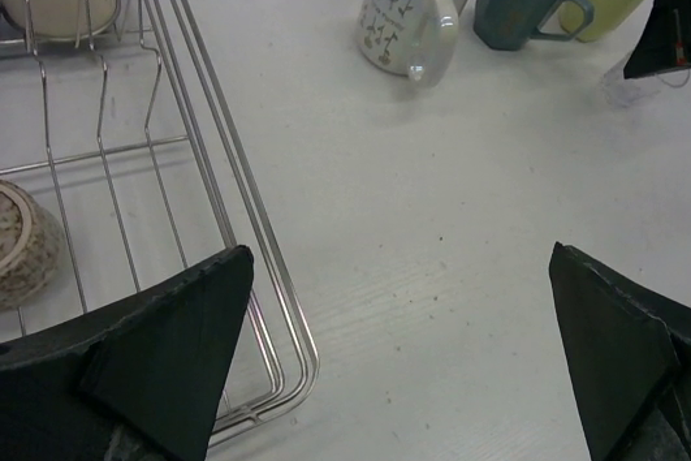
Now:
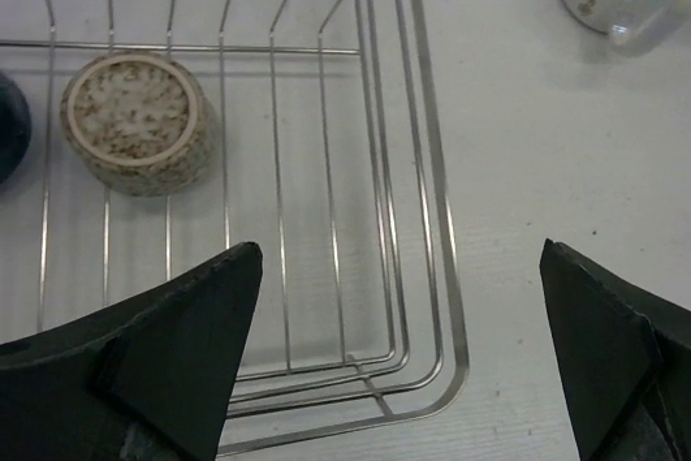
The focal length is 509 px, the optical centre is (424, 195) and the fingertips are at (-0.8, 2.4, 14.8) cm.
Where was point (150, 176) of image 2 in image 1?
out of view
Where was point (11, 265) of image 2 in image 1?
out of view
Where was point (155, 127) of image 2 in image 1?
out of view
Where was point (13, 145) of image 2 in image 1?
out of view
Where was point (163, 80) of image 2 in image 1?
out of view
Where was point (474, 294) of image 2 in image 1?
[344, 318]
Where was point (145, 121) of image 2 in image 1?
out of view
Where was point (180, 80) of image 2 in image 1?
[7, 193]
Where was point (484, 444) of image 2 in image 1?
[388, 450]
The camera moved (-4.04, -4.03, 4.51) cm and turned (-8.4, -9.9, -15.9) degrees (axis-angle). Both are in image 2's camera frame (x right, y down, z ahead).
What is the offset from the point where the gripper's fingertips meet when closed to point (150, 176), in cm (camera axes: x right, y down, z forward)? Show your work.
In image 1: out of view, so can't triangulate
Depth ≈ 24.7 cm
Right of the camera = (x - centre x) * depth / focal length = (150 - 424) * 24.7 / 509 = -13.3 cm
Down from the camera = (y - centre y) * depth / focal length = (176 - 195) * 24.7 / 509 = -0.9 cm
Offset = (right, down, depth) - fingertips = (-13.3, -0.9, 24.7) - (-0.8, 2.4, 14.8) = (-12.5, -3.3, 9.9) cm
Between the fingers? no
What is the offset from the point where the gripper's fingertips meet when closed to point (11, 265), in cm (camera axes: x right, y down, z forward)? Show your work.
In image 1: out of view, so can't triangulate
Depth ≈ 27.2 cm
Right of the camera ≈ -22.4 cm
Down from the camera ≈ 3.8 cm
Offset = (right, down, depth) - fingertips = (-22.4, 3.8, 27.2) - (-0.8, 2.4, 14.8) = (-21.6, 1.4, 12.4) cm
Between the fingers? no
